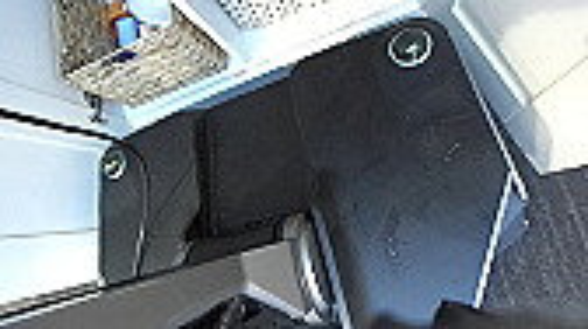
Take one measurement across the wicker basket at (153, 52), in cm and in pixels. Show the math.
Actual size ≈ 35.6 cm
Opposite edges: (61, 52), (222, 52)
Size in pixels = 222 − 61 = 161 px
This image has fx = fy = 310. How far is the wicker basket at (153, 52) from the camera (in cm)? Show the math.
Distance from the camera = focal length × actual size ÷ size in pixels = 310 × 35.6 ÷ 161 = 68.5 cm
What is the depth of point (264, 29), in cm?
71.2
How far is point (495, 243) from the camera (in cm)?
33.4
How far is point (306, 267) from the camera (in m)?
0.319
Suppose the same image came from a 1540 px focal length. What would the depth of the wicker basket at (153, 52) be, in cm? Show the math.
Distance from the camera = focal length × actual size ÷ size in pixels = 1540 × 35.6 ÷ 161 = 340.5 cm
